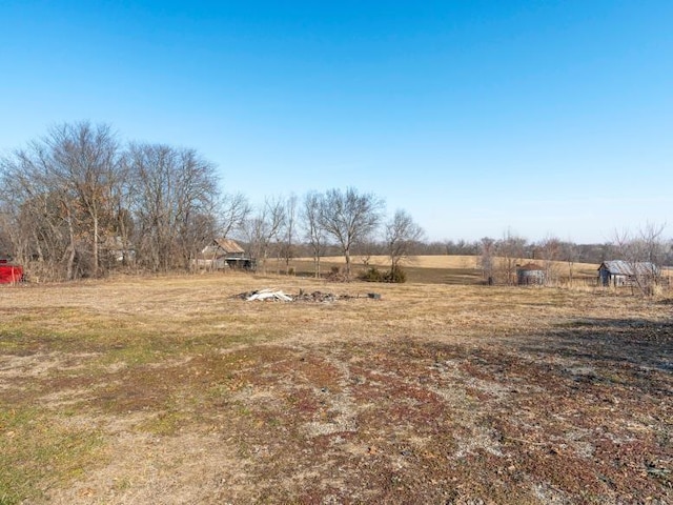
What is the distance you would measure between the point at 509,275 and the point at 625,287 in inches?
429

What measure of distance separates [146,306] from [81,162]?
64.5 ft

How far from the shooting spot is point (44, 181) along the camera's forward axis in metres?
26.6

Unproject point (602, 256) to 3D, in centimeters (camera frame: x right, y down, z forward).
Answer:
(4014, 56, 6009)

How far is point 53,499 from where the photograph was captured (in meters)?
2.90

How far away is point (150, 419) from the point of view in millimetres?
4352

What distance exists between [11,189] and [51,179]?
7.58 ft

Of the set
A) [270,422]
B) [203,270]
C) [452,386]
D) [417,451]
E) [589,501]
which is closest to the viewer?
[589,501]

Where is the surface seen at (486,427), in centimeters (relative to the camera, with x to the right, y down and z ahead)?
(155, 181, 411)

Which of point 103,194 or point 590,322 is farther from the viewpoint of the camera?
point 103,194

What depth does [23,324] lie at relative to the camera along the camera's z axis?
33.1 ft

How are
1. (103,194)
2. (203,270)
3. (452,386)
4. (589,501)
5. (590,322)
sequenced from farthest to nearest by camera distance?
1. (203,270)
2. (103,194)
3. (590,322)
4. (452,386)
5. (589,501)

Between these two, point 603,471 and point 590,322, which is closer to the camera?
point 603,471

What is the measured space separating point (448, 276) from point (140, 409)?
1922 inches

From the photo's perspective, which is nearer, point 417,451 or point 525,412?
point 417,451

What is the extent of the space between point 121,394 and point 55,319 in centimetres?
759

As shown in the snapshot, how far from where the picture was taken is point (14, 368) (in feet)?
20.9

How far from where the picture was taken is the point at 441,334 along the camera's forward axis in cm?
942

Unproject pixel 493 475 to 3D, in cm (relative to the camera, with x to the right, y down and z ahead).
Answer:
(126, 179, 319)

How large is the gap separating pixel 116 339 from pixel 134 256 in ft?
94.0

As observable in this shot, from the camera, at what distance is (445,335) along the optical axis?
365 inches

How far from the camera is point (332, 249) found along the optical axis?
59.5m

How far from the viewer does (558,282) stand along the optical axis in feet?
80.7
